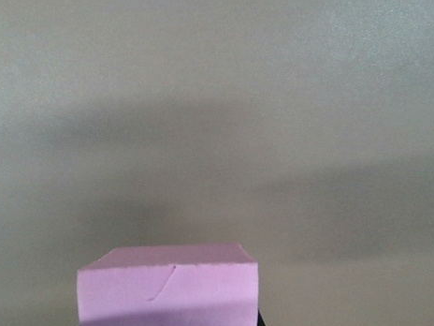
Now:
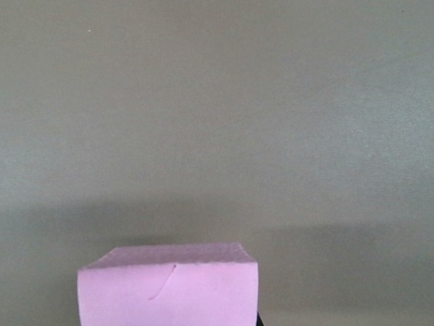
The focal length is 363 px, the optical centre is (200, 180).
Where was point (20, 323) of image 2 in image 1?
[14, 256]
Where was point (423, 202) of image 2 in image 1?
[413, 105]
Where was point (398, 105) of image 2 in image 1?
out of view
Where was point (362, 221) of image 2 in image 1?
[346, 131]
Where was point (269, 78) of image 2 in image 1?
out of view
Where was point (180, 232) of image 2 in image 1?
[155, 157]
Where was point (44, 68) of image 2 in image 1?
out of view
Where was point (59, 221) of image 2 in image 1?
[31, 156]
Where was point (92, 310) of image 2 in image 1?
moved
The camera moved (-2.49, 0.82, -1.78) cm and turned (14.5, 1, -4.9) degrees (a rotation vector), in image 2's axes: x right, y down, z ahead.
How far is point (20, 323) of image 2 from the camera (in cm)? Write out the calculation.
Match in image 1: (14, 256)
Lens distortion: small
Corrected for the turn = (14, 256) rotated by (-14.5, -1, 4.9) degrees = (-21, 342)
Parallax in x = -21 - 20 = -41 px
Pixels from centre = -21 - 200 = -221 px
Depth = (focal length · move right - pixels from centre · move ahead) / parallax = (363 · (-2.49) - (-221) · (-1.78)) / (-41) = (-903.87 - 393.38) / (-41) = -1297.25 / (-41) = 31.6 cm
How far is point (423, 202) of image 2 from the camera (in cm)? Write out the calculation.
Match in image 1: (413, 105)
Lens distortion: small
Corrected for the turn = (413, 105) rotated by (-14.5, -1, 4.9) degrees = (403, 216)
Parallax in x = 403 - 423 = -20 px
Pixels from centre = 403 - 200 = 203 px
Depth = (focal length · move right - pixels from centre · move ahead) / parallax = (363 · (-2.49) - 203 · (-1.78)) / (-20) = (-903.87 - (-361.34)) / (-20) = -542.53 / (-20) = 27.1 cm
